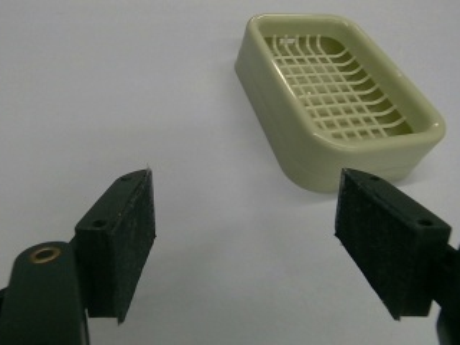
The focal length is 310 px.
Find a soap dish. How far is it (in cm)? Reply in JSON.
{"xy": [341, 101], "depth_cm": 19.1}
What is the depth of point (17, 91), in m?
0.180
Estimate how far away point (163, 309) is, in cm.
12.2
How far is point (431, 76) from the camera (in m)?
0.252
